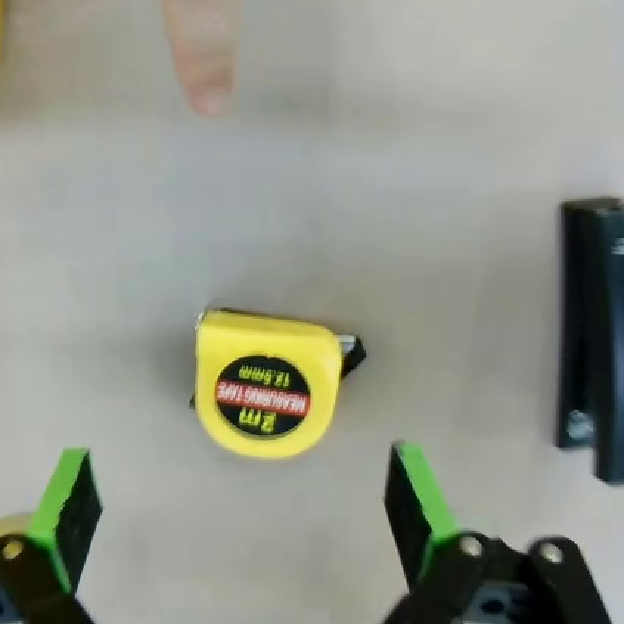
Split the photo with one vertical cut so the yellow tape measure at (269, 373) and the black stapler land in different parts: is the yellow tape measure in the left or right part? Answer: left
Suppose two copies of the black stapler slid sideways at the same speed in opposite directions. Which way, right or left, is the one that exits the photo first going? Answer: right
